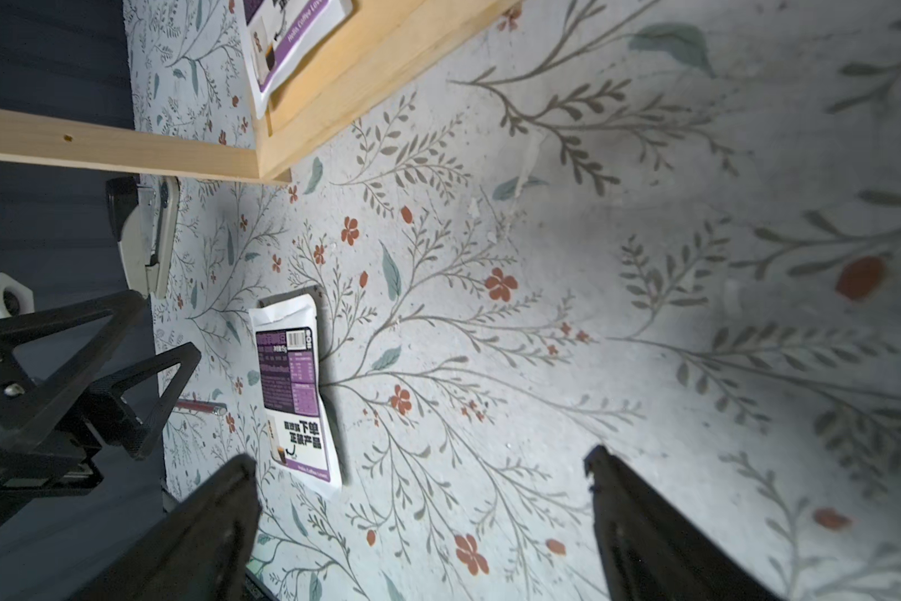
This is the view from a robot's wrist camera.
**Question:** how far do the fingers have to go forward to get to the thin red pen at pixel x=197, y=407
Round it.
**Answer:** 23 cm

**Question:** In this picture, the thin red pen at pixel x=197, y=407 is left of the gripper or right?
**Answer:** left

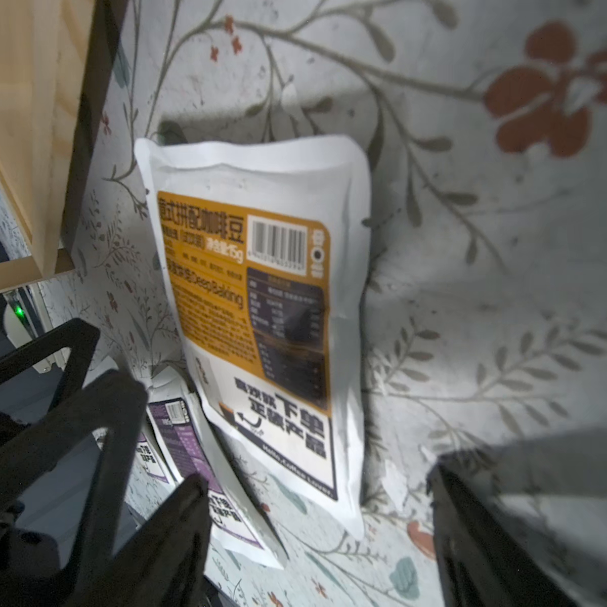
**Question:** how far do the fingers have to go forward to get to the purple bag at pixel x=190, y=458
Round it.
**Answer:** 8 cm

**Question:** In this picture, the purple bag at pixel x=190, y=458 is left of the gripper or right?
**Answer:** left

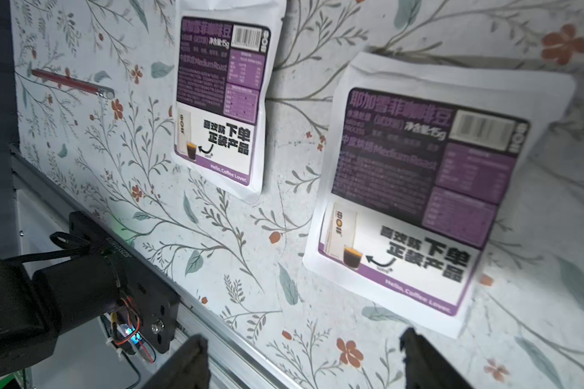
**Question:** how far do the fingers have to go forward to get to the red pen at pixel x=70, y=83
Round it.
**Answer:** 25 cm

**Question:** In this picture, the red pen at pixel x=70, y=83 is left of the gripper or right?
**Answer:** left

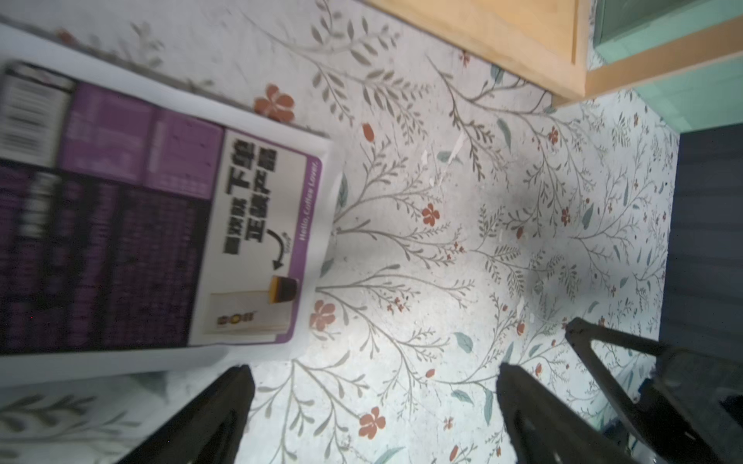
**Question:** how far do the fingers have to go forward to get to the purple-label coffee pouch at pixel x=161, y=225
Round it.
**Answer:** 2 cm

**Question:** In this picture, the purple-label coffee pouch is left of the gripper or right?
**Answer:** left

